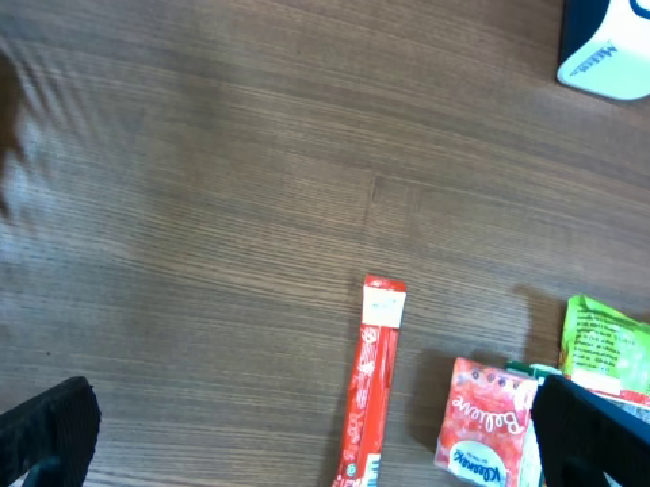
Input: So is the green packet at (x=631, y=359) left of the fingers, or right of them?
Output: Right.
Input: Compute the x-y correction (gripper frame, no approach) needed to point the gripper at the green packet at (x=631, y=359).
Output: Right by 9.0 inches, down by 5.6 inches.
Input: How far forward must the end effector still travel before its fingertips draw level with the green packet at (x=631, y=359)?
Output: 7.0 inches.
